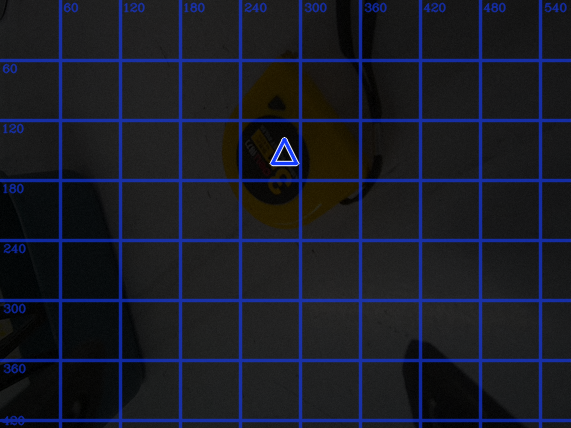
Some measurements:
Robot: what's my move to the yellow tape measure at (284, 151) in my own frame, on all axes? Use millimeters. Right: 11 mm, up: 40 mm, forward: 56 mm.
